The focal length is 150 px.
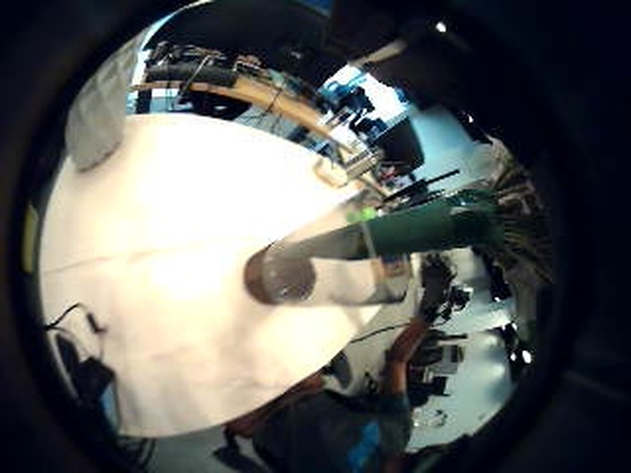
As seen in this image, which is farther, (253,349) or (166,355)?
(253,349)

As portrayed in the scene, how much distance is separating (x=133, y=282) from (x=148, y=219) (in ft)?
0.411

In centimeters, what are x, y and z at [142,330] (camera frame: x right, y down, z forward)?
(-22.0, 15.5, 18.7)

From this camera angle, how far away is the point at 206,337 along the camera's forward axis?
23.8 cm

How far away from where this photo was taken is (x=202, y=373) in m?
0.202

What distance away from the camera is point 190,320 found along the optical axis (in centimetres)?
23.7

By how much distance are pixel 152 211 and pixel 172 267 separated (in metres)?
0.122

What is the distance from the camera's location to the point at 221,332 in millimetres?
255

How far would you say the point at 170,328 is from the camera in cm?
21.5

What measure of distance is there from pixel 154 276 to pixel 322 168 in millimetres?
787

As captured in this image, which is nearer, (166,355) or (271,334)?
(166,355)

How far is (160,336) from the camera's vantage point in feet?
0.660

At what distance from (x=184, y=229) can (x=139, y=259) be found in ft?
0.348

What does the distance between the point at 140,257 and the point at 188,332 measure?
0.162 metres

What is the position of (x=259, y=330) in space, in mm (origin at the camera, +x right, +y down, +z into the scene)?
(-23, 183, 287)

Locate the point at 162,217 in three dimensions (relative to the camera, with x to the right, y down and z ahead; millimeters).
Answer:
(-216, -47, 266)

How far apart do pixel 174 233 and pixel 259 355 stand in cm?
29.9

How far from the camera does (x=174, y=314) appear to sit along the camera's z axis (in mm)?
227

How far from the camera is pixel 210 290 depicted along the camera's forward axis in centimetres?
27.1

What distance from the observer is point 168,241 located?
0.261m
